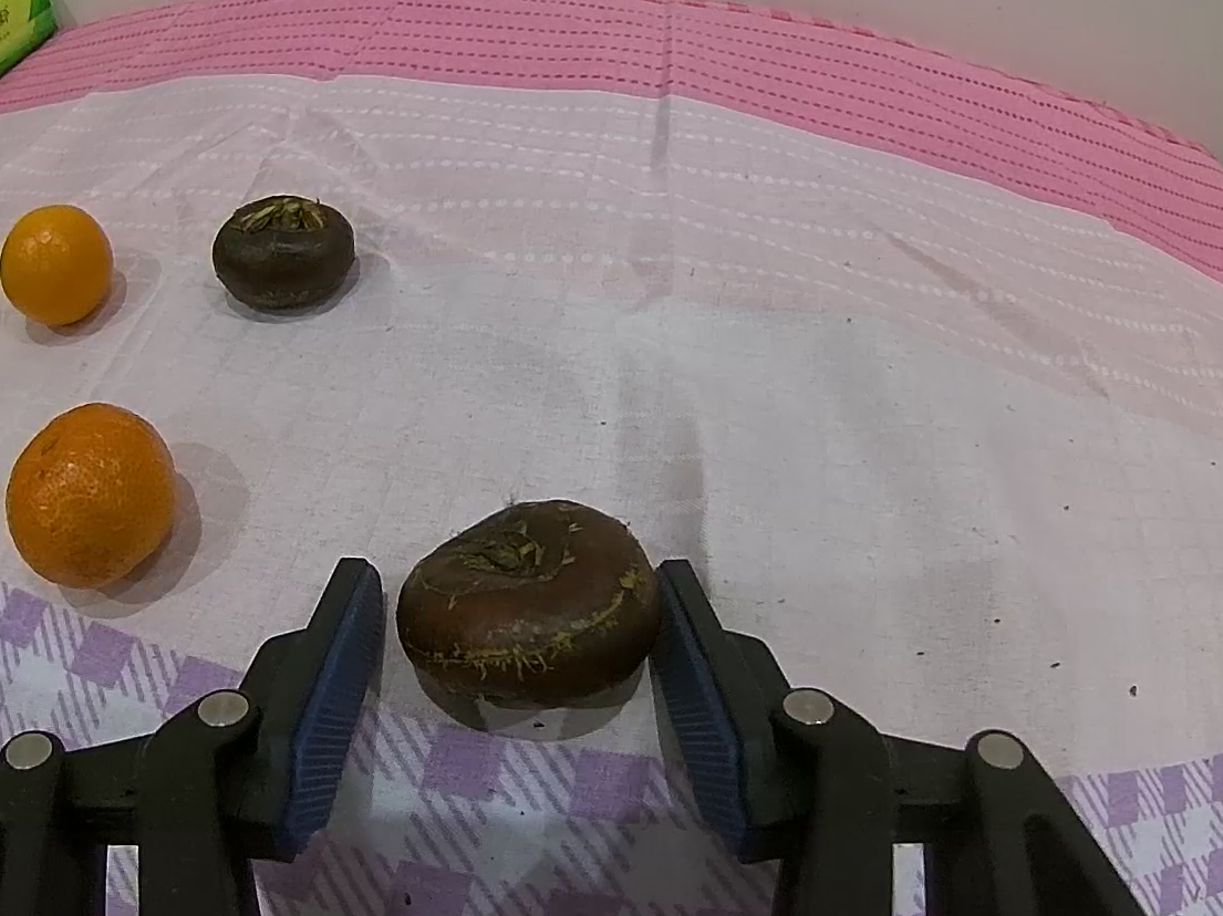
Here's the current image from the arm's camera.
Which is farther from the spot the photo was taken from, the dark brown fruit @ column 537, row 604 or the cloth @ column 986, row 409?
The cloth.
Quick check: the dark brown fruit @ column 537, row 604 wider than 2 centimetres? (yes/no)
Yes.
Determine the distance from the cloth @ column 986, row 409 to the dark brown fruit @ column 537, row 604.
5.4 inches.
